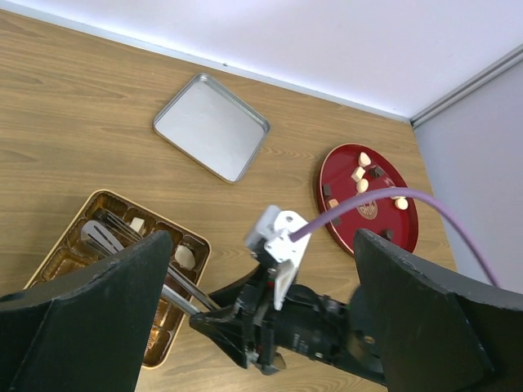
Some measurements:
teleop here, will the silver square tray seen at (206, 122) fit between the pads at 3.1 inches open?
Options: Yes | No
No
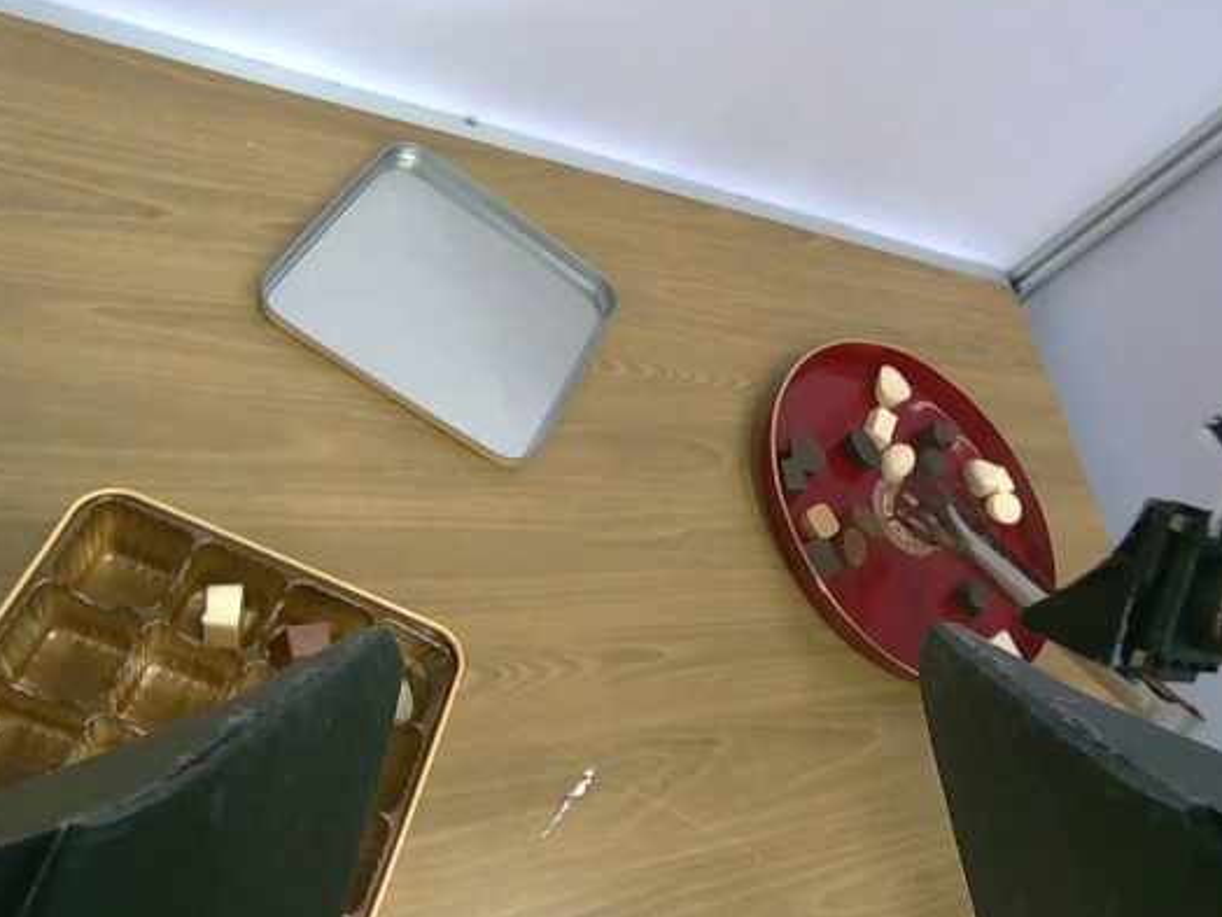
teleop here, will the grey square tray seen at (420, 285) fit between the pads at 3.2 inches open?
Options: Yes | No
No
